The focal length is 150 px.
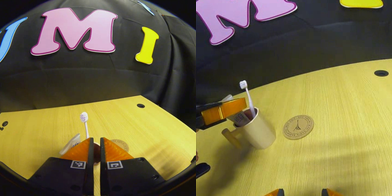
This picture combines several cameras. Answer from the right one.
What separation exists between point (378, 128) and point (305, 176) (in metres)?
0.20

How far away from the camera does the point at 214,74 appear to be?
0.64 metres

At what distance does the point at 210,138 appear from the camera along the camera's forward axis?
52.5 centimetres

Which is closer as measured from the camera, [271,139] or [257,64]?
[271,139]

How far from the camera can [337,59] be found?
0.60m

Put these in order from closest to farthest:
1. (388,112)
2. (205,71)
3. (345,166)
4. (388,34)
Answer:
1. (345,166)
2. (388,112)
3. (388,34)
4. (205,71)

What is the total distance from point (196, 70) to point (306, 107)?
22.67 inches

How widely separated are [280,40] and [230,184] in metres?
0.57

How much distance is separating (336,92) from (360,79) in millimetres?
109

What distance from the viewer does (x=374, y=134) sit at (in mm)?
275

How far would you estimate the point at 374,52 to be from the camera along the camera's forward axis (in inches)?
21.84

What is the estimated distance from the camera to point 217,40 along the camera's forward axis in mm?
509

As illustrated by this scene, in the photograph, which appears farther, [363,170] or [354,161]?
[354,161]

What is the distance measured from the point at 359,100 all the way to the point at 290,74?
37.2cm

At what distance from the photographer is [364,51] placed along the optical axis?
1.833 ft

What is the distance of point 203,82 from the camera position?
0.67m

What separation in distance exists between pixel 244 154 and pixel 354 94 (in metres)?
0.38

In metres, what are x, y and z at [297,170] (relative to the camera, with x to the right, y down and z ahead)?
(0.008, 0.168, 0.268)

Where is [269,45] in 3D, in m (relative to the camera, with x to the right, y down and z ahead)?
(-0.098, -0.245, 0.557)

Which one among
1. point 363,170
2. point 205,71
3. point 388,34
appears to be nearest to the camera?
point 363,170

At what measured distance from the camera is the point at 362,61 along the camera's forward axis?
0.60 m

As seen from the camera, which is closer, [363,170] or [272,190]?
[363,170]

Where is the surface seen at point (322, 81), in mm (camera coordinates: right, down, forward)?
(109, -77, 559)
